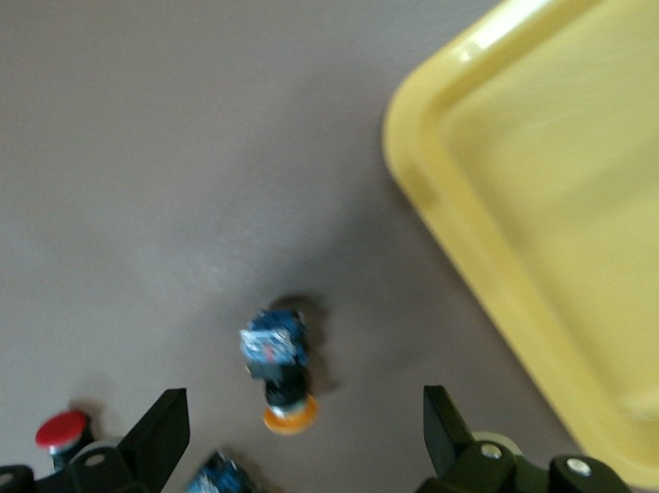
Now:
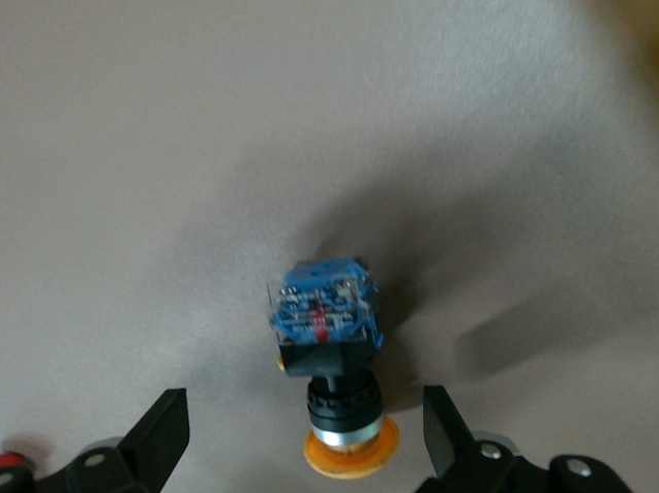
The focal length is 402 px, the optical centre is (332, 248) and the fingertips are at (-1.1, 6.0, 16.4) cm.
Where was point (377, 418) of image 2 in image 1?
[303, 401]
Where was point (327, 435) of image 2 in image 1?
[276, 410]
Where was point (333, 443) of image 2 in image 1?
[279, 415]
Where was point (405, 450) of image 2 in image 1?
[321, 417]
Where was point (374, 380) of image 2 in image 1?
[302, 379]
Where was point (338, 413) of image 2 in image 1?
[281, 400]
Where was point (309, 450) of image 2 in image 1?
[266, 418]
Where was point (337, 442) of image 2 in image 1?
[281, 414]
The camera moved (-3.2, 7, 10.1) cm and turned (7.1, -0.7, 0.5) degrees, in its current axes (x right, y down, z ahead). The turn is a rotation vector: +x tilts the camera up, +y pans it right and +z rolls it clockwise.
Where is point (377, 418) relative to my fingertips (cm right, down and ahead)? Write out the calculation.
Match in image 1: (303, 401)
Lens distortion: small
Without the rotation = (303, 401) rotated by (-7.1, 0.7, -0.5) degrees = (308, 461)
Shift in x = 308 - 377 = -69 px
Pixels from centre = 308 - 332 = -24 px
Depth = (focal length * move right - pixels from centre * move ahead) / shift = (402 * (-3.2) - (-24) * 10.1) / (-69) = (-1286.4 - (-242.4)) / (-69) = -1044 / (-69) = 15.1 cm
Right of the camera = (x - centre x) * depth / focal length = (377 - 332) * 15.1 / 402 = 1.7 cm
Down from the camera = (y - centre y) * depth / focal length = (418 - 248) * 15.1 / 402 = 6.4 cm
From the fingertips = (right, down, depth) - fingertips = (1.7, 6.4, 15.1) - (-1.1, 6.0, 16.4) = (2.8, 0.4, -1.3) cm
Between the fingers? maybe
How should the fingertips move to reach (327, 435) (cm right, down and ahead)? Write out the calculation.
Match in image 1: (276, 410)
Lens distortion: small
Without the rotation = (276, 410) rotated by (-7.1, 0.7, -0.5) degrees = (279, 471)
Shift in x = 279 - 327 = -48 px
Pixels from centre = 279 - 332 = -53 px
Depth = (focal length * move right - pixels from centre * move ahead) / shift = (402 * (-3.2) - (-53) * 10.1) / (-48) = (-1286.4 - (-535.3)) / (-48) = -751.1 / (-48) = 15.6 cm
Right of the camera = (x - centre x) * depth / focal length = (327 - 332) * 15.6 / 402 = -0.2 cm
Down from the camera = (y - centre y) * depth / focal length = (435 - 248) * 15.6 / 402 = 7.3 cm
From the fingertips = (right, down, depth) - fingertips = (-0.2, 7.3, 15.6) - (-1.1, 6.0, 16.4) = (0.9, 1.3, -0.8) cm
Between the fingers? maybe
